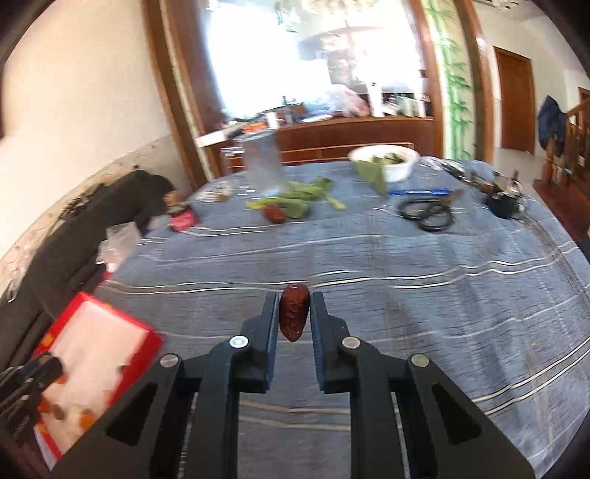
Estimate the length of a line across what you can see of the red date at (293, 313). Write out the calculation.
Actual size ≈ 3.1 cm
Edges: (290, 341), (297, 283)
Size in pixels = √((297 − 290)² + (341 − 283)²) = 58 px
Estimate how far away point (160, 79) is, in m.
0.946
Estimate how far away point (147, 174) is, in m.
1.077
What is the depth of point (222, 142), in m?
1.059
